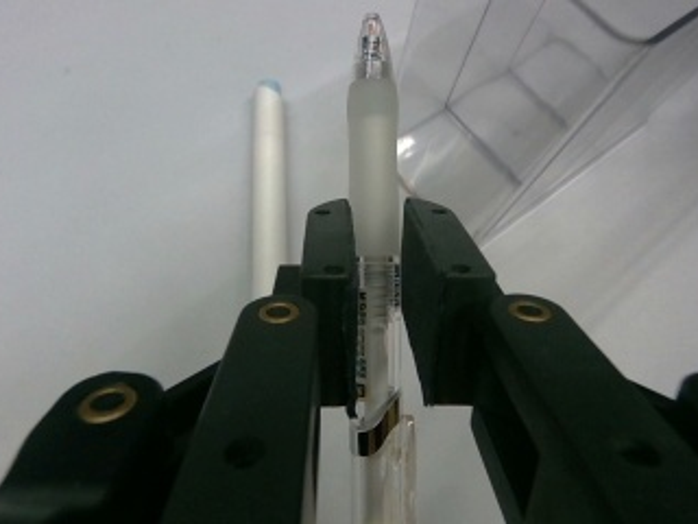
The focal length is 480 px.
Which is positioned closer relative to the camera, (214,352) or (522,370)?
(522,370)

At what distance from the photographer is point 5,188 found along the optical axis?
0.588ft

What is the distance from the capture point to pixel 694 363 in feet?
0.588

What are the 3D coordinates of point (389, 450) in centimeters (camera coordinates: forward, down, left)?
(9.9, 4.0, -0.8)

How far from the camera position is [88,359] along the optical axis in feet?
0.519

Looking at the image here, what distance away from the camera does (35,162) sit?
185 mm

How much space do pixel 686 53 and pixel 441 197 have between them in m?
0.090

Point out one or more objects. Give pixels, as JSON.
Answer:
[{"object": "clear pen", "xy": [374, 164]}]

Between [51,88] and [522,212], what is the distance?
0.207 meters

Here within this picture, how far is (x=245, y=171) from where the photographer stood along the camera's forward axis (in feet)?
0.632

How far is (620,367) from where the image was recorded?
0.176 metres

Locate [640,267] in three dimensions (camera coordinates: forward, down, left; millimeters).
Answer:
(194, 2, -119)

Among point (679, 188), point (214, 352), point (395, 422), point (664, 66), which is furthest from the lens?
point (679, 188)

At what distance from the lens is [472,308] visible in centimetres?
8.1

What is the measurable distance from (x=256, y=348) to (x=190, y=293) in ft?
0.374

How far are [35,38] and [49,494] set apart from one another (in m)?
0.232

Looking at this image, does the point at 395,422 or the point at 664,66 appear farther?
the point at 664,66

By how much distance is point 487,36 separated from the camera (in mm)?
121
